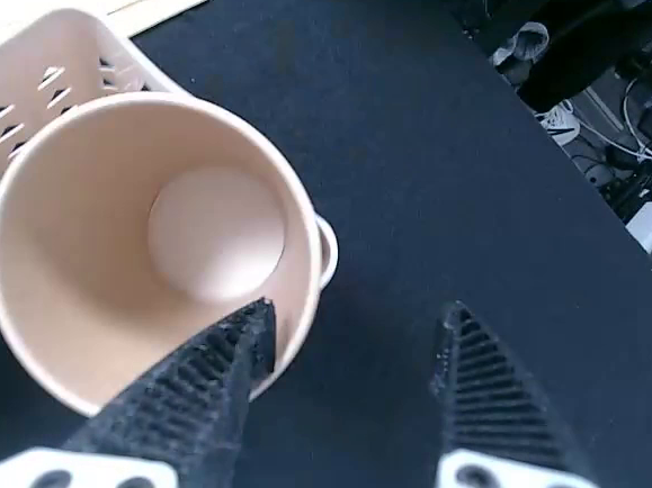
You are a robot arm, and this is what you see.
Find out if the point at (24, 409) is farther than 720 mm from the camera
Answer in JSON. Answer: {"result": false}
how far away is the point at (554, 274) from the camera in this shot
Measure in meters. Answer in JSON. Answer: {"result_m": 0.417}
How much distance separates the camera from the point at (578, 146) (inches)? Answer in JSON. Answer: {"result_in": 41.9}
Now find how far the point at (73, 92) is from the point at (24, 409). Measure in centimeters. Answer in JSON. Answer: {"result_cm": 18.6}
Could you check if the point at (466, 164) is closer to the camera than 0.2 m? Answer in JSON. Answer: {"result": false}
